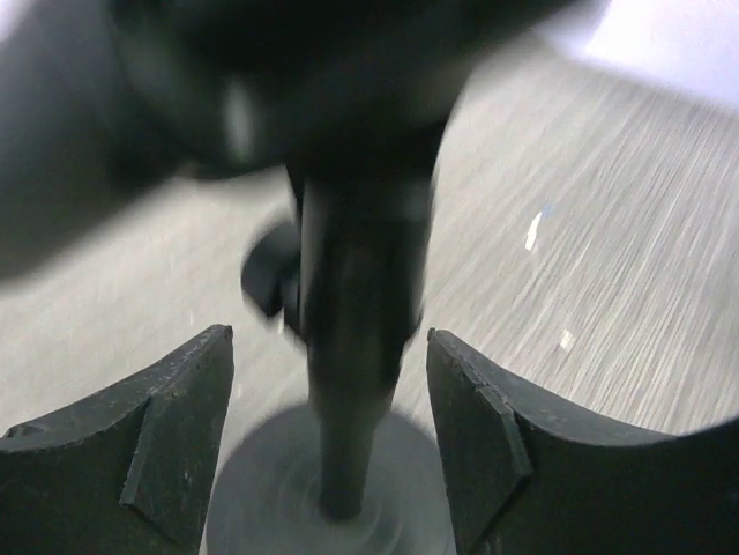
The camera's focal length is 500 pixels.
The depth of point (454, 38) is 6.2 centimeters.
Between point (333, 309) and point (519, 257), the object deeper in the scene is point (519, 257).
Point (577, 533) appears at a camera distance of 6.3 centimeters.
